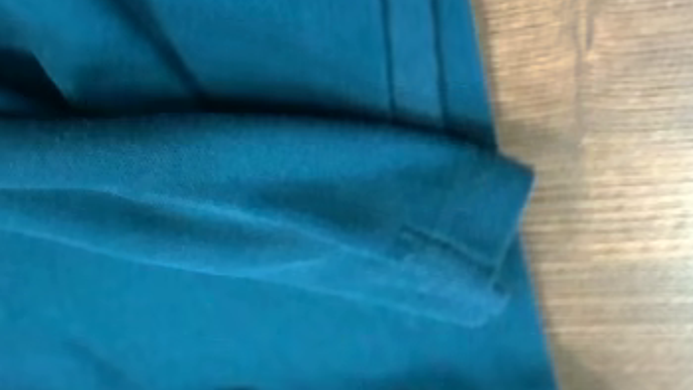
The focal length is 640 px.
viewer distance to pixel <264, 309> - 23.5 centimetres.
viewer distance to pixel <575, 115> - 18.6 centimetres.
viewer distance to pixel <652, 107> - 18.2 centimetres.
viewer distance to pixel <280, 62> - 18.6 centimetres.
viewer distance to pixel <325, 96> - 19.0 centimetres.
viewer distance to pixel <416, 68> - 18.2 centimetres.
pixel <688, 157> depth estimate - 18.8 centimetres.
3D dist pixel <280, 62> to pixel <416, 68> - 4.0 centimetres.
